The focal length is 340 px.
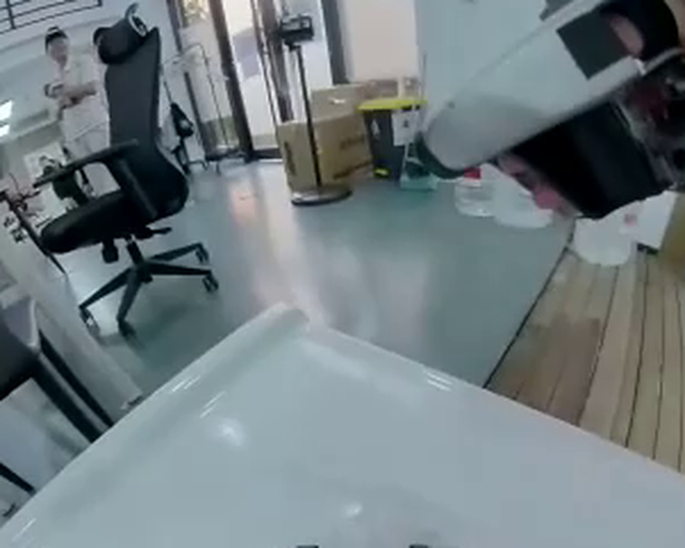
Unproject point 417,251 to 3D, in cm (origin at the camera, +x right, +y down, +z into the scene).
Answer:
(33.6, -10.9, 157.3)

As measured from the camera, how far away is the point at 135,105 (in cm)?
126.4

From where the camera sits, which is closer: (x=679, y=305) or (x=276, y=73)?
(x=679, y=305)

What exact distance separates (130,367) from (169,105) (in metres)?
4.507

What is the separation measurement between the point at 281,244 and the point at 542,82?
1.748m

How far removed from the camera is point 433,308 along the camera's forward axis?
1195 mm

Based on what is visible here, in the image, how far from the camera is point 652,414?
72.1cm

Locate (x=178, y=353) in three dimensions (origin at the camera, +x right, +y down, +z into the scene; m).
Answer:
(-0.561, 0.248, 1.098)

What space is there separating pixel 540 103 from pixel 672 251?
2.352 metres

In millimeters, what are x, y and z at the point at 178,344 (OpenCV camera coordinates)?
(-579, 225, 1141)

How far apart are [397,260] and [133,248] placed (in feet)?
3.714

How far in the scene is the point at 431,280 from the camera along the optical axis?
1346mm

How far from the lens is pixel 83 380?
0.765 metres

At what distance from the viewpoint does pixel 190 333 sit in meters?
1.199

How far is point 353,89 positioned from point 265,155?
190.2 cm

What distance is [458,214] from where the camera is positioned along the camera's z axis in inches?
74.98

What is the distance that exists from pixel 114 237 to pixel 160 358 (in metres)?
0.521

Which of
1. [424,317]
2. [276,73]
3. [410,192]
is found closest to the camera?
[424,317]

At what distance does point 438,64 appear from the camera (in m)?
2.151

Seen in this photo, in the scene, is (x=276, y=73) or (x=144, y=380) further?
(x=276, y=73)

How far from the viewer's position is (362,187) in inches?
99.93

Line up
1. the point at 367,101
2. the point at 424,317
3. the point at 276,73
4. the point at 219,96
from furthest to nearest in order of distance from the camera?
the point at 219,96, the point at 276,73, the point at 367,101, the point at 424,317

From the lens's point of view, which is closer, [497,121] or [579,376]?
[497,121]
